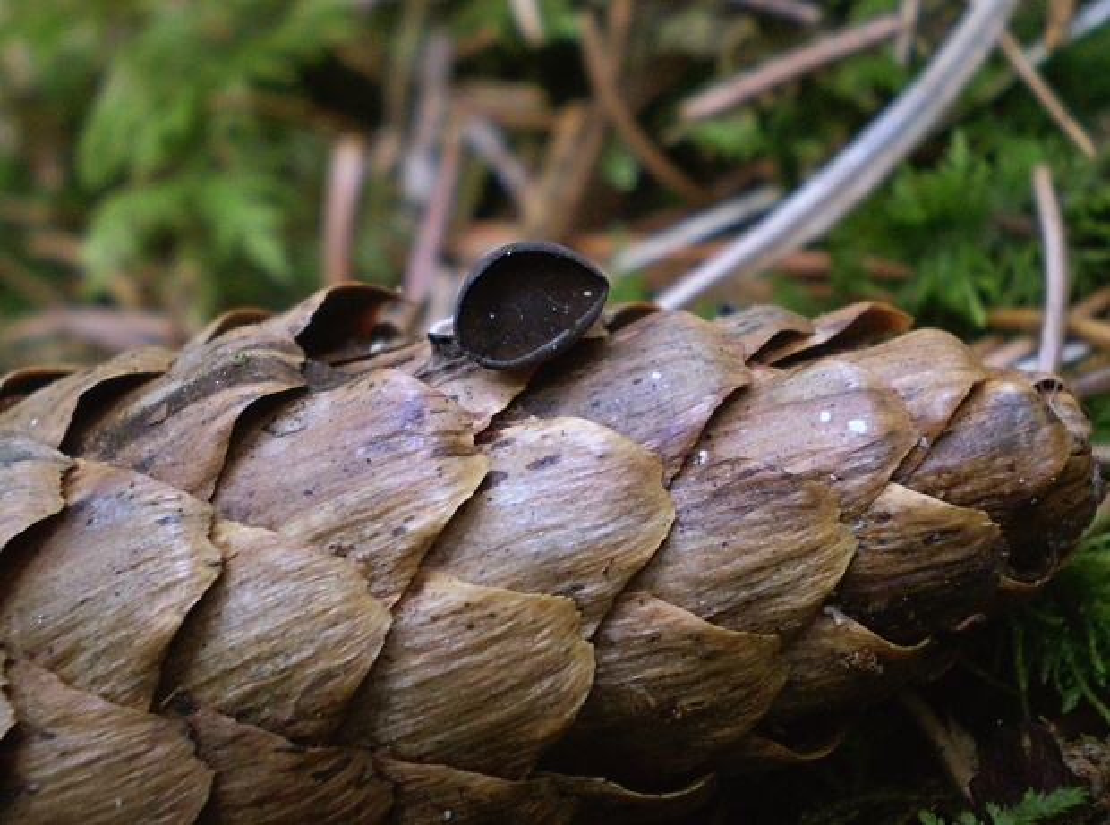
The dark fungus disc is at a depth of 70mm.
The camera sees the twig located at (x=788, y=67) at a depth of 101mm.
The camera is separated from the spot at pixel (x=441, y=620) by 65mm.
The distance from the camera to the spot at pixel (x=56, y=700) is 64mm.
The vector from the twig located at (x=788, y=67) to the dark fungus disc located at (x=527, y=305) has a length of 40mm.
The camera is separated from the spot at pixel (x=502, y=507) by 66mm.
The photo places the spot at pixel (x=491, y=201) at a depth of 116mm.
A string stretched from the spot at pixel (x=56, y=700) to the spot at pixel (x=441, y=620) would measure 17mm.
